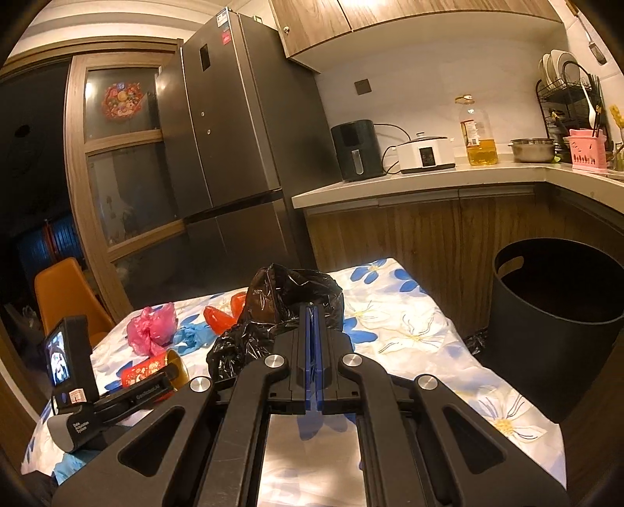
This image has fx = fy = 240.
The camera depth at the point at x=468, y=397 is 16.5 centimetres.
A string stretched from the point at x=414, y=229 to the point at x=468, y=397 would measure 70.1 centimetres.
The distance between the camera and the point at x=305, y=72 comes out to 110.3 centimetres.
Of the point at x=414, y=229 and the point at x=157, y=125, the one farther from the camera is the point at x=157, y=125.
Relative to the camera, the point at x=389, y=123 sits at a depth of 114.6 centimetres.
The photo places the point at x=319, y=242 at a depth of 100.9 centimetres.
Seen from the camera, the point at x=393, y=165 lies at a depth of 115.1 centimetres.
